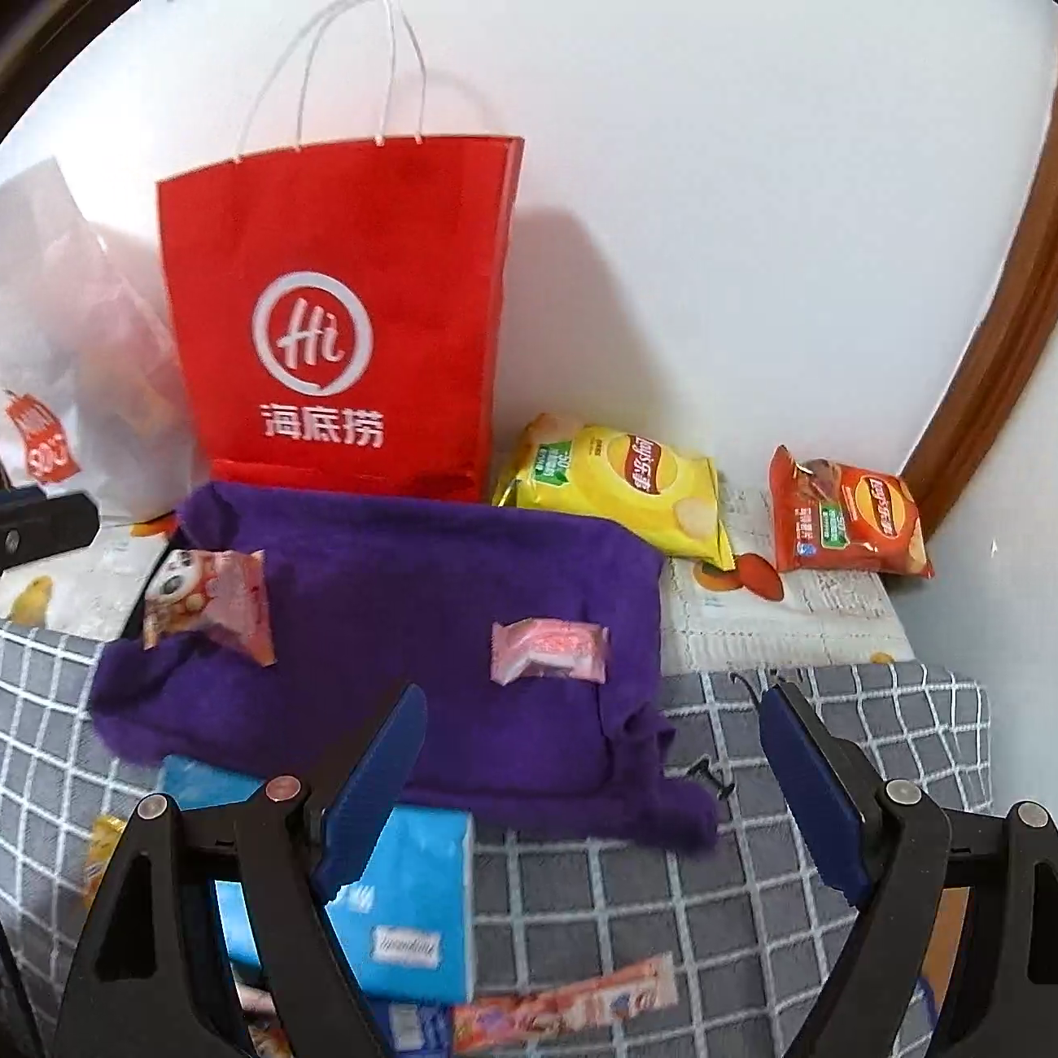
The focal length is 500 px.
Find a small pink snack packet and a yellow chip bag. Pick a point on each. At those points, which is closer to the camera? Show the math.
Small pink snack packet: at (549, 648), depth ~ 28.0 cm
Yellow chip bag: at (625, 481), depth ~ 38.0 cm
Compare the depths: 28.0 < 38.0
Closer to the camera: small pink snack packet
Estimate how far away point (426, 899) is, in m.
0.154
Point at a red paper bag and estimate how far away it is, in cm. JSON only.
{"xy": [340, 326], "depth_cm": 24.1}
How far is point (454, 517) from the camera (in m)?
0.338
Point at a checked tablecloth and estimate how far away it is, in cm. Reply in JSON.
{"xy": [747, 855], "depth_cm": 23.5}
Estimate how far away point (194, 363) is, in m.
0.241
